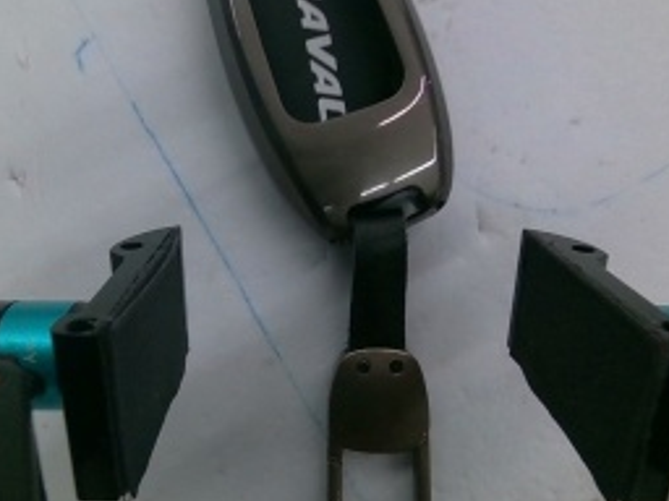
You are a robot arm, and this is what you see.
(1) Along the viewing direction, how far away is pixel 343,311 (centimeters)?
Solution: 12.9 cm
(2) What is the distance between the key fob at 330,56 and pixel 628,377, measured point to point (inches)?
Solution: 3.1 in
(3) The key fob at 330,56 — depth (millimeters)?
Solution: 116 mm
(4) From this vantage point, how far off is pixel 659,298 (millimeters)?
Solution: 132 mm
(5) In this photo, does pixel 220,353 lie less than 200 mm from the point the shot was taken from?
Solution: Yes
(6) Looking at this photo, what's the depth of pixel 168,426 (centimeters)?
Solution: 12.6 cm
